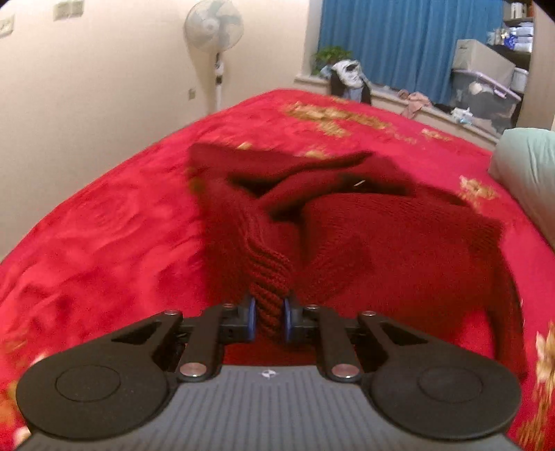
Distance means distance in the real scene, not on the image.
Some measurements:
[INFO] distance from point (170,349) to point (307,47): 2.21 m
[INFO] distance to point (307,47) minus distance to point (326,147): 0.99 m
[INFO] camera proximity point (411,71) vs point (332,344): point (332,344)
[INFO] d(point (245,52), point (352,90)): 0.86 m
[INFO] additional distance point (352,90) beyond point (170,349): 1.52 m
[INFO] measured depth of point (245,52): 1.61 m
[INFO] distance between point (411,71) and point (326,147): 2.07 m
